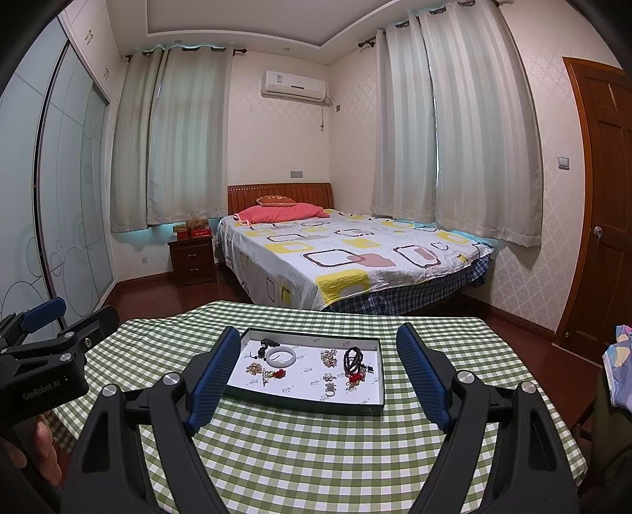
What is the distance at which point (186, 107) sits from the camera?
1911 millimetres

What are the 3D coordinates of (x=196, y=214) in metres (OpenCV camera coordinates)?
(-1.309, -0.542, 2.305)

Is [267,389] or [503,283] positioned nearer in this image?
[267,389]

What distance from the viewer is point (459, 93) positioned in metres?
1.304

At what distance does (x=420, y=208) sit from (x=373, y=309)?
53.71 inches

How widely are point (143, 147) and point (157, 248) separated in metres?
1.126

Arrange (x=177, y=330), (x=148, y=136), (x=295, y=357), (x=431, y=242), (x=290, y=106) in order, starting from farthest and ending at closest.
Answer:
(x=290, y=106) > (x=148, y=136) > (x=431, y=242) > (x=177, y=330) > (x=295, y=357)

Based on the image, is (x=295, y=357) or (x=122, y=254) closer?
(x=295, y=357)

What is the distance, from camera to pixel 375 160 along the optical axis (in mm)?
2242

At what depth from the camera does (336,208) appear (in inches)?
123.95

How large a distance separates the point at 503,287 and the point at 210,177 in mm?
2908

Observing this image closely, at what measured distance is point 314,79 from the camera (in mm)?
2518

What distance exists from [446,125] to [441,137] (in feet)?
0.414

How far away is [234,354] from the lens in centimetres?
10.5

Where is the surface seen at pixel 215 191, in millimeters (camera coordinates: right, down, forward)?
(-1111, -799, 2357)

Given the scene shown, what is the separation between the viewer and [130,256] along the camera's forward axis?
208.2cm

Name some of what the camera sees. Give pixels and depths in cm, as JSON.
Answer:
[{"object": "tray", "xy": [308, 401], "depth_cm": 36.3}]

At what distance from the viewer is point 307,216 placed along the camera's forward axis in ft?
8.132
